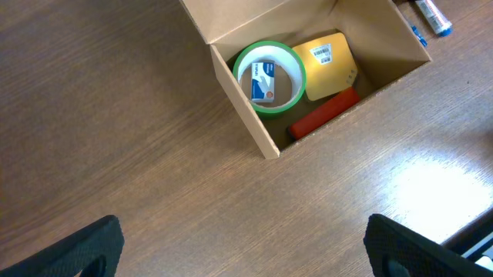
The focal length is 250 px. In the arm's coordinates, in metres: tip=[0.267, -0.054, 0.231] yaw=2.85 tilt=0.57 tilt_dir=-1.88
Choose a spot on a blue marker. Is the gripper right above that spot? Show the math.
Blue marker: at (441, 24)
Going straight down, the gripper lands at: (243, 184)
Error right in the image ≈ 0.282 m
Error up in the image ≈ 0.230 m
Image right, in the arm's axes = (cos(yaw), sin(yaw)) = (cos(2.85), sin(2.85)) = (-0.958, 0.287)
Image up, in the arm's axes = (-sin(yaw), cos(yaw)) = (-0.287, -0.958)
Move = error right × image right + error up × image up = 0.282 × (-0.958, 0.287) + 0.230 × (-0.287, -0.958) = (-0.336, -0.139) m
Goal = tip + move = (0.267, -0.054) + (-0.336, -0.139) = (-0.069, -0.193) m
Distance to move = √((-0.336)² + (-0.139)²) = 0.364 m
Lined up (within 0.02 m)? 0.364 ≥ 0.02, so no
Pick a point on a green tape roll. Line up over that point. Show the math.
Green tape roll: at (266, 50)
Going straight down, the gripper lands at: (243, 184)
Error right in the image ≈ 0.027 m
Error up in the image ≈ 0.169 m
Image right, in the arm's axes = (cos(yaw), sin(yaw)) = (cos(2.85), sin(2.85)) = (-0.958, 0.287)
Image up, in the arm's axes = (-sin(yaw), cos(yaw)) = (-0.287, -0.958)
Move = error right × image right + error up × image up = 0.027 × (-0.958, 0.287) + 0.169 × (-0.287, -0.958) = (-0.074, -0.154) m
Goal = tip + move = (0.267, -0.054) + (-0.074, -0.154) = (0.193, -0.208) m
Distance to move = √((-0.074)² + (-0.154)²) = 0.171 m
Lined up already (within 0.02 m)? 0.171 ≥ 0.02, so no
